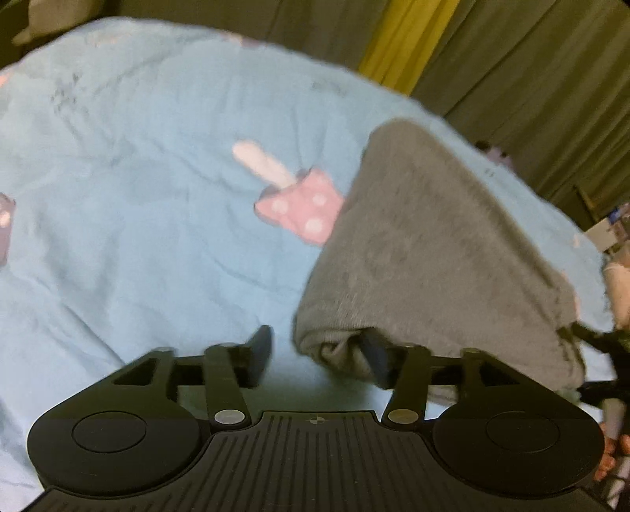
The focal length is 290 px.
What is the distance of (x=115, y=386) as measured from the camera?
0.201 feet

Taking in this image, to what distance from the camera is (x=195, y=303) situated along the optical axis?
0.191 m

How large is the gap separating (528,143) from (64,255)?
1.545 meters

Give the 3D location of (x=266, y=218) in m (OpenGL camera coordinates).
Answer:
(-0.041, 0.035, -0.245)

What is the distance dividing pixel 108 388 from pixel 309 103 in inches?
15.74

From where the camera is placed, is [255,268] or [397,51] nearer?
[255,268]

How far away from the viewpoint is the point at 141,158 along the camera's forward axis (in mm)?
233

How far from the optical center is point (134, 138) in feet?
0.792

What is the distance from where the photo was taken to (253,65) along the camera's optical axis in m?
0.381

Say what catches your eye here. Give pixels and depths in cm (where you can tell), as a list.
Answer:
- light blue sheet [138, 236]: 19.7 cm
- pants [441, 252]

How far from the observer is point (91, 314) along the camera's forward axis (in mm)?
153

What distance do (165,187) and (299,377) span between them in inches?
7.55

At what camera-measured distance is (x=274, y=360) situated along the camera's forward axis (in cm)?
19.1

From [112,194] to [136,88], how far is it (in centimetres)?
18.7

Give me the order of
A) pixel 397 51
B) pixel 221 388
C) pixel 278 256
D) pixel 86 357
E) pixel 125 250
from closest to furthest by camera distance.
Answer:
pixel 221 388
pixel 86 357
pixel 125 250
pixel 278 256
pixel 397 51

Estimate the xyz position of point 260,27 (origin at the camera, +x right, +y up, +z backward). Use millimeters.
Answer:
(-225, 958, -910)

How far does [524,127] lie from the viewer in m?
0.965
